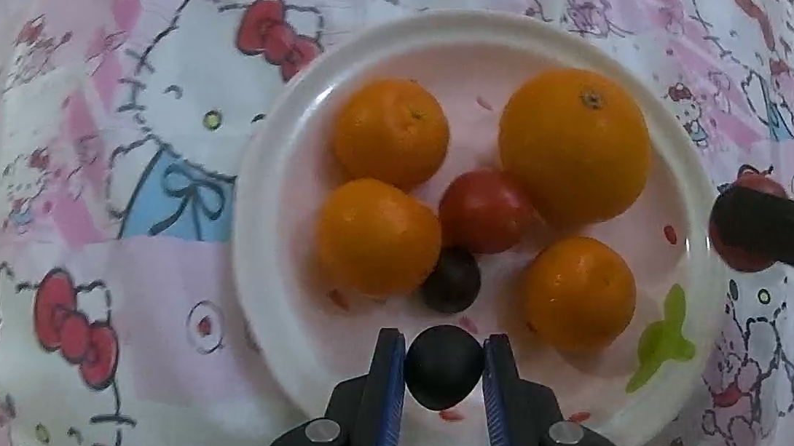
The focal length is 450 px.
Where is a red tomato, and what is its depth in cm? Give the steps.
Position in the image: (484, 209)
Endpoints: (486, 169), (486, 253)
Apparent size = 253 − 169 = 84 px
True size ≈ 3.0 cm
Depth = focal length × true size / apparent size = 450 × 3.0 / 84 = 16.1 cm
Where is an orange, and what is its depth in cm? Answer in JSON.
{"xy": [574, 136], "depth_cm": 14.7}
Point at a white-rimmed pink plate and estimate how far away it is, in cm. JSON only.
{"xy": [315, 333], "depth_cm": 14.6}
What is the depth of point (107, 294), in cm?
13.3
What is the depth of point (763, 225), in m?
0.096
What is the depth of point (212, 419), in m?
0.132
